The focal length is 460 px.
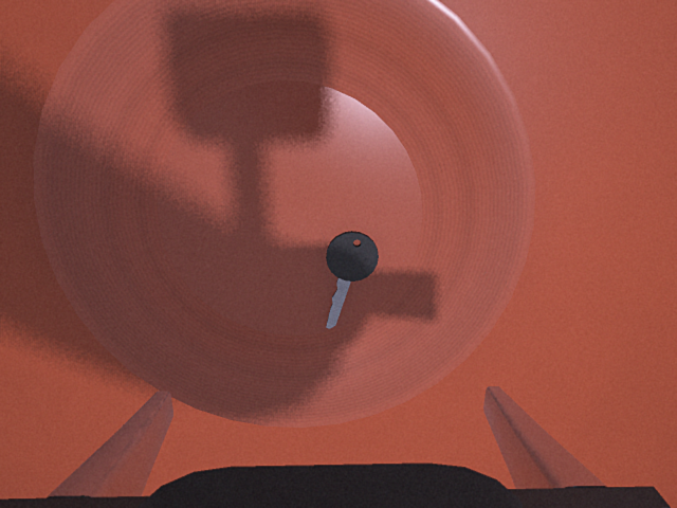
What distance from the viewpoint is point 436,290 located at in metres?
0.245

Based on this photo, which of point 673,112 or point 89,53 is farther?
point 673,112

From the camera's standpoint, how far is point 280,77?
21.1 centimetres

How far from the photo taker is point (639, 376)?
278 mm

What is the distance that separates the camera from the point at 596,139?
0.743 feet

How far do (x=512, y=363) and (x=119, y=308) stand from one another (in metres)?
0.223

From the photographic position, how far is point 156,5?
0.612ft

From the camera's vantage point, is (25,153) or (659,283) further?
(659,283)

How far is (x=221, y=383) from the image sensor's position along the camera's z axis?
0.258 metres

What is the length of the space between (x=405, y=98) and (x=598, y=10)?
0.093 m

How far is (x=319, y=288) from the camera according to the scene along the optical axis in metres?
0.250

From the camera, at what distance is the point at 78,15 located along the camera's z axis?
0.671 ft

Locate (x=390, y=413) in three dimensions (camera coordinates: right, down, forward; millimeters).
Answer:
(32, 99, 286)

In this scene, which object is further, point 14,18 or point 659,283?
point 659,283

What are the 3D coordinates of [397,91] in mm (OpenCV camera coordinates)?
(27, -74, 209)

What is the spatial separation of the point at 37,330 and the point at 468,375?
0.823 ft

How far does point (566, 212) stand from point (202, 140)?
188mm
